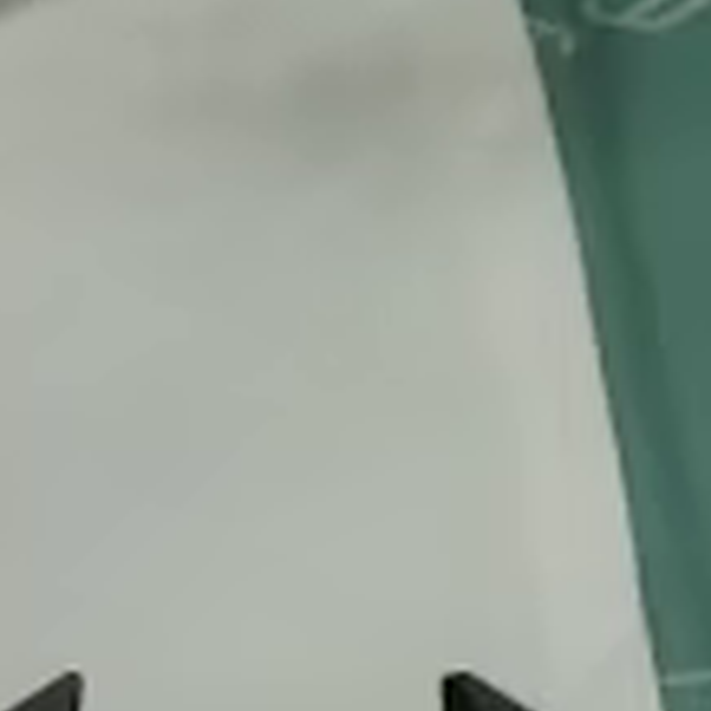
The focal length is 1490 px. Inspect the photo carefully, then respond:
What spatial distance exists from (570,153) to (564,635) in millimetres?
91

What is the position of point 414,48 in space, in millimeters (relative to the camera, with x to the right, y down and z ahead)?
(10, -56, 277)

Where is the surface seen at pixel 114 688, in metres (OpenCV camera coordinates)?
(-0.055, 0.076, 0.337)

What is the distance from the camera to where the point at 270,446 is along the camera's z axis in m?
0.306

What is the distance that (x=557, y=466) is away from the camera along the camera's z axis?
0.280 meters

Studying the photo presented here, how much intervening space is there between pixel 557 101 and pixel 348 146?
1.62 inches

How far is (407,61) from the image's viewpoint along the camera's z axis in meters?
0.278

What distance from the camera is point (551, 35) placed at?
0.266 m

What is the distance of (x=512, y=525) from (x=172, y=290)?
8.5 centimetres

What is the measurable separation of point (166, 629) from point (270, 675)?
2.7 cm

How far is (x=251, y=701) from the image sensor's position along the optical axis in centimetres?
32.1

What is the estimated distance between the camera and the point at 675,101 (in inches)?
10.19

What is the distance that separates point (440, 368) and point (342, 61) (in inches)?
2.38

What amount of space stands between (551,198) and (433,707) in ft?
0.346

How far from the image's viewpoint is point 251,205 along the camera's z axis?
0.297 meters

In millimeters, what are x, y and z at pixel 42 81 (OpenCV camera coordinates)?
(-66, -58, 313)

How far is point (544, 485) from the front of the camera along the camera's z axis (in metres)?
0.282

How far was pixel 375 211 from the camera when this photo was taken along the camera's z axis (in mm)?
286
